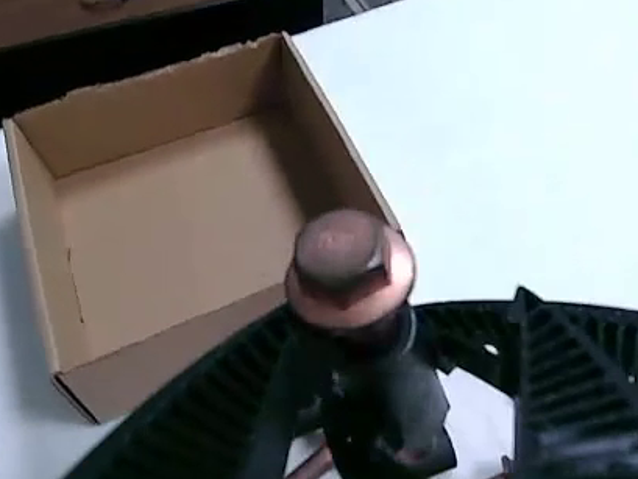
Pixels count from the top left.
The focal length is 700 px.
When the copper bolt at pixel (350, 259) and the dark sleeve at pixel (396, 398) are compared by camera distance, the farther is the dark sleeve.
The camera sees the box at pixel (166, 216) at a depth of 0.39 metres.
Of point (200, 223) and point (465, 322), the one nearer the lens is point (465, 322).
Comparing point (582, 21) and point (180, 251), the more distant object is point (582, 21).
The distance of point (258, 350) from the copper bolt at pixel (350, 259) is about 0.02 metres.
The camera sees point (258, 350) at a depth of 0.12 metres.
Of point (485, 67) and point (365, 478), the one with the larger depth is point (485, 67).
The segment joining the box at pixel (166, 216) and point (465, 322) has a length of 0.27 metres.
